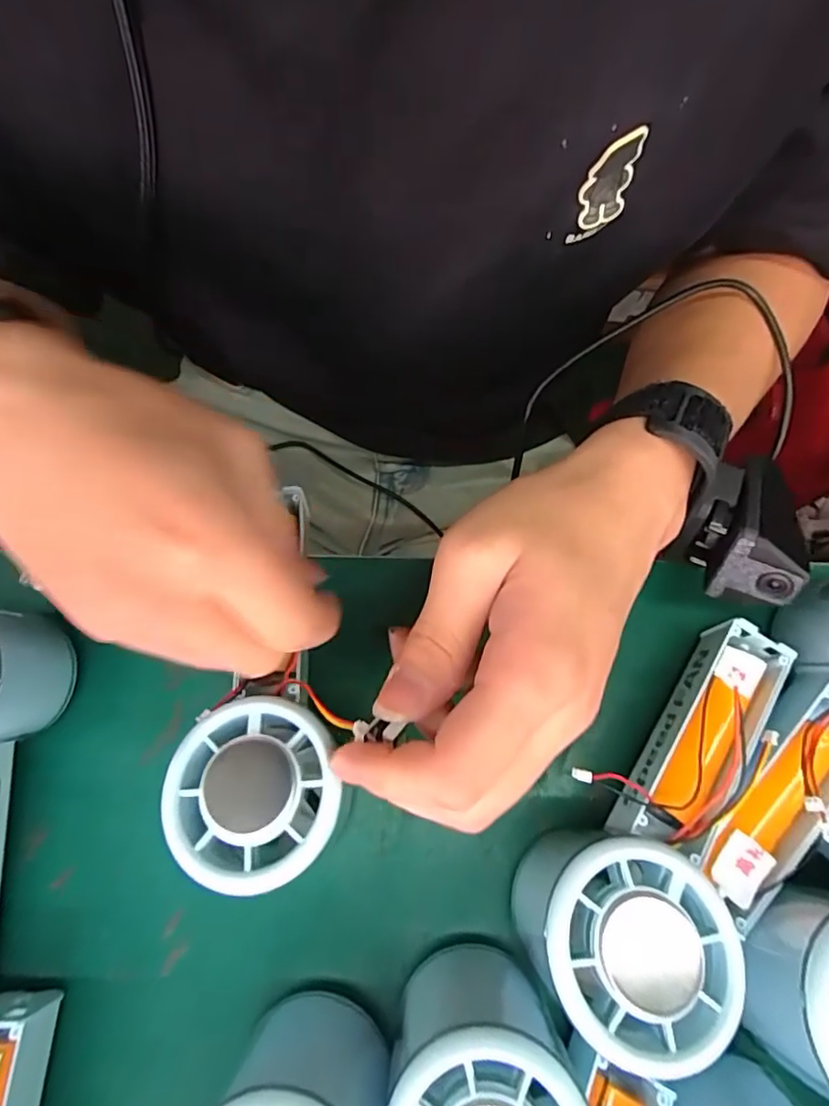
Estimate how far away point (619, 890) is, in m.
0.174
